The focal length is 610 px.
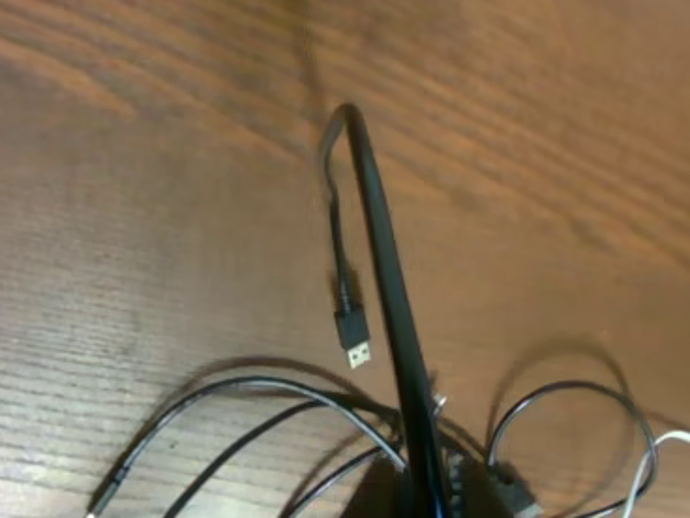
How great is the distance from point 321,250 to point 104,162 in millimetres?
107

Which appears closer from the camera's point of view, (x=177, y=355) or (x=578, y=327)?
(x=177, y=355)

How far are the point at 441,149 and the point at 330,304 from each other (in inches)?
4.07

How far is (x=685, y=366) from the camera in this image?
395 millimetres

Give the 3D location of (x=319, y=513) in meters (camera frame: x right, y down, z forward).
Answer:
(-0.013, 0.141, 0.337)

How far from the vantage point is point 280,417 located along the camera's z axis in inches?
12.80

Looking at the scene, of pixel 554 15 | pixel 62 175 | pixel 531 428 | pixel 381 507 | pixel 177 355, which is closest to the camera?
pixel 381 507

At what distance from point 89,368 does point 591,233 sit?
286 millimetres

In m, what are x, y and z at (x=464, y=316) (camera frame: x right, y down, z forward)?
(0.070, 0.033, 0.346)

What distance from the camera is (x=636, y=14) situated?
1.157 ft

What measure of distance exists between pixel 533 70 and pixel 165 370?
0.254m

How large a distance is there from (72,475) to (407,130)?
236 millimetres

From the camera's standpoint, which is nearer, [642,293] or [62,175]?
[62,175]

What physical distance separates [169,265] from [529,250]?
0.651ft

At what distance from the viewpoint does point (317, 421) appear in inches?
13.01

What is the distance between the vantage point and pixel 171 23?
292mm

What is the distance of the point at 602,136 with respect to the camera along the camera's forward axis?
0.357m

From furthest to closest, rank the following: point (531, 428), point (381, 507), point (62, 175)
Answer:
point (531, 428)
point (62, 175)
point (381, 507)

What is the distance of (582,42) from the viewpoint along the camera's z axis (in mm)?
345

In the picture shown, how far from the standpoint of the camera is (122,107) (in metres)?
0.291

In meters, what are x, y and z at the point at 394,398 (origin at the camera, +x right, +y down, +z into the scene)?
(0.029, 0.079, 0.340)

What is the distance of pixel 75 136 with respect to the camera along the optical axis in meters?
0.288

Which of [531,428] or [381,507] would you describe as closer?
[381,507]
